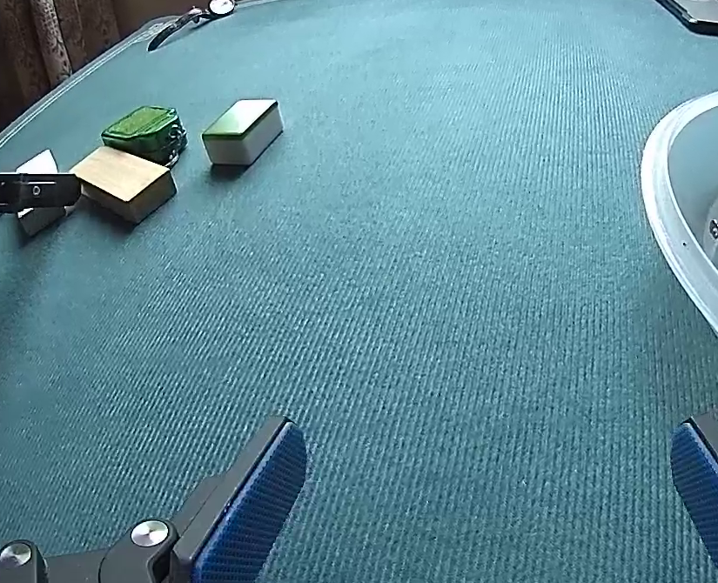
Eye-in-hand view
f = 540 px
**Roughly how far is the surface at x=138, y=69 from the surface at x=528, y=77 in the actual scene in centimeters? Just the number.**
39.4

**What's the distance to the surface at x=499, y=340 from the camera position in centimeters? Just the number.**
16.9

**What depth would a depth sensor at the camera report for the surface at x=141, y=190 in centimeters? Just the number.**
25.7

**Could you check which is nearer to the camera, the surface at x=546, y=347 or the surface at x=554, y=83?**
surface at x=546, y=347

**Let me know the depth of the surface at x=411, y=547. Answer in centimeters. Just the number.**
12.9

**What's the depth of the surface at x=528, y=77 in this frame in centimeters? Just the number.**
30.4

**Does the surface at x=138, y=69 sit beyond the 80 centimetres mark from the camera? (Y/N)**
N.

